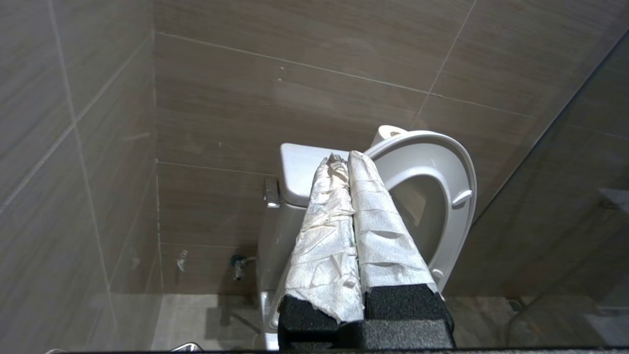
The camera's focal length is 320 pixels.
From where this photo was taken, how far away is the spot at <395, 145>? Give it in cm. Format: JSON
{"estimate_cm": 51.1}
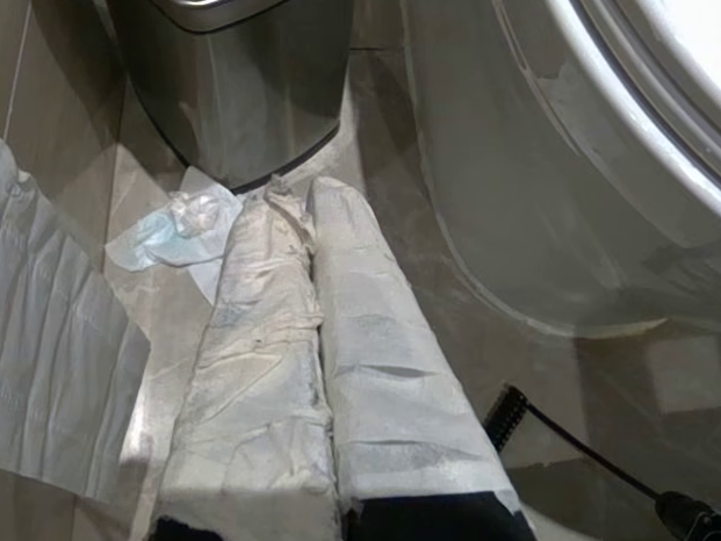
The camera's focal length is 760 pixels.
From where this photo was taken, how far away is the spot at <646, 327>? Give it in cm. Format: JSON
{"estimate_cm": 78.0}
